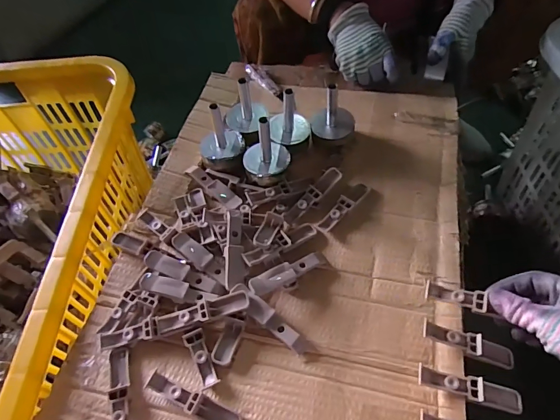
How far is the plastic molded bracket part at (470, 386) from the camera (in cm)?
37.3
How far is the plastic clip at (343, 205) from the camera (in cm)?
50.4
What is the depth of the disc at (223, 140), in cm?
51.4
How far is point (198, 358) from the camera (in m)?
0.391
